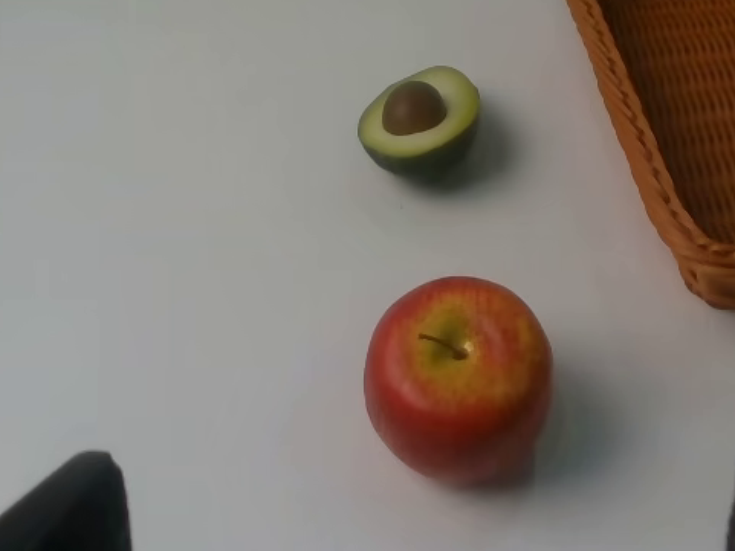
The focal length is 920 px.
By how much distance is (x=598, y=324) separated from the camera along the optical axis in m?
0.445

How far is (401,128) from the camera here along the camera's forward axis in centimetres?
47.5

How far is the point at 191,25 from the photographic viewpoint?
0.585 metres

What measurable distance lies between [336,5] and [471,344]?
315 mm

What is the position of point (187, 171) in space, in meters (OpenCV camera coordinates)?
(-0.098, -0.057, 0.510)

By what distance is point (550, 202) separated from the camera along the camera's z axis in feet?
1.615

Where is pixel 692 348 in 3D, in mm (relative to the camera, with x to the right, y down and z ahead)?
(154, 35, 436)

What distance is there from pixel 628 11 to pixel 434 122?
0.583 ft

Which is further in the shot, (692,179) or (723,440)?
(692,179)

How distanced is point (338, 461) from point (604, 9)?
336mm

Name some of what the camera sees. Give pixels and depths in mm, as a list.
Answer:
- avocado (420,118): 475 mm
- apple (460,377): 353 mm
- basket (712,109): 511 mm

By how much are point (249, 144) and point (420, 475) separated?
0.220 meters

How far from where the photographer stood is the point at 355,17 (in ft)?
1.929

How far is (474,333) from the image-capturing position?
0.362m

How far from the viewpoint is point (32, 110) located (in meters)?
0.541

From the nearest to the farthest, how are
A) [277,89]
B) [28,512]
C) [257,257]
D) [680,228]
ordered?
[28,512] → [680,228] → [257,257] → [277,89]

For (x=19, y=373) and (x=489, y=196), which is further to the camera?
(x=489, y=196)

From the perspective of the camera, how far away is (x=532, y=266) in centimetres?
46.7
